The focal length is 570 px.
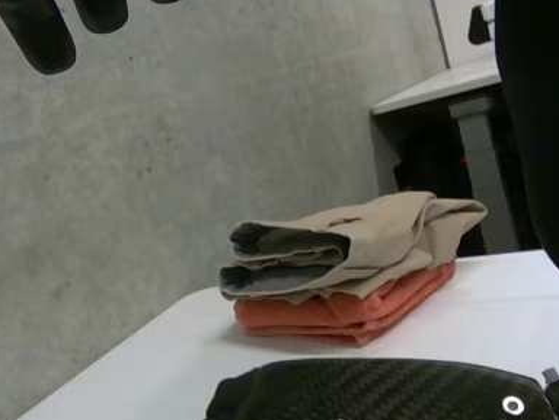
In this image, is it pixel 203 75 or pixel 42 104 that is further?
pixel 203 75

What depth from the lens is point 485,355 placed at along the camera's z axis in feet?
1.581

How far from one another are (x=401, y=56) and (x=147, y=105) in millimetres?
1392

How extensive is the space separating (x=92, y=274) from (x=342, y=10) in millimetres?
1211

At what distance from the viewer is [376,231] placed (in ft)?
1.746

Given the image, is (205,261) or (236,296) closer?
(236,296)

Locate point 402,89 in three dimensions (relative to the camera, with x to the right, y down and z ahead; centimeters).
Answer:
(44.0, -43.0, 204.1)

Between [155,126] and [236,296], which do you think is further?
[155,126]

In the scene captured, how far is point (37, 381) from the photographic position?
68.3 centimetres

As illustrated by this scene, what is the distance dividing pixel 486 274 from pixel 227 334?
31.1cm

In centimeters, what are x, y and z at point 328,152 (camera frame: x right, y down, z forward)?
(12.4, -14.6, 145.4)

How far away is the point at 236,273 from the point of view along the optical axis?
62.2cm

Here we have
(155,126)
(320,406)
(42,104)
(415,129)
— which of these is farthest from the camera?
(415,129)

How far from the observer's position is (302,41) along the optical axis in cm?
141.7

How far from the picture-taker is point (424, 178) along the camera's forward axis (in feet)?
6.135

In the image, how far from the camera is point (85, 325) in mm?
754

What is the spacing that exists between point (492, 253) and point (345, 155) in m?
0.547

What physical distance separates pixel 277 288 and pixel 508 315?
8.74 inches

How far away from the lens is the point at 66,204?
2.481ft

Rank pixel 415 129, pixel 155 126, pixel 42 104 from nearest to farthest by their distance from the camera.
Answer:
1. pixel 42 104
2. pixel 155 126
3. pixel 415 129

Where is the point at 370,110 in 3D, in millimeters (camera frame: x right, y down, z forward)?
(278, -305, 1746)

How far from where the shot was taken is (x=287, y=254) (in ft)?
1.822

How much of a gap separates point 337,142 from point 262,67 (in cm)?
35.1
